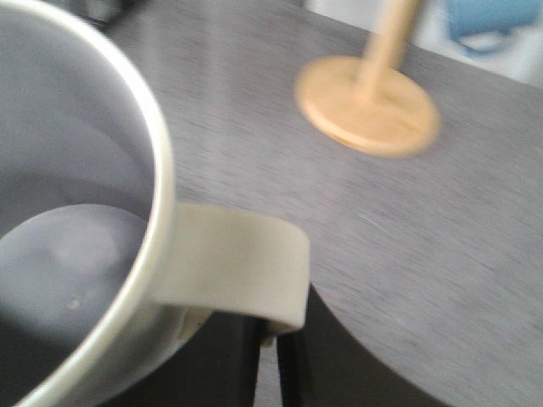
the surface at (277, 321) camera distance: 8.4 centimeters.
range the surface at (484, 78) to the surface at (503, 103): 4.5 centimeters.
measured distance the surface at (94, 264) to the surface at (271, 315): 9.2 centimeters.
the surface at (503, 103) z distance from camera: 46.0 centimeters.
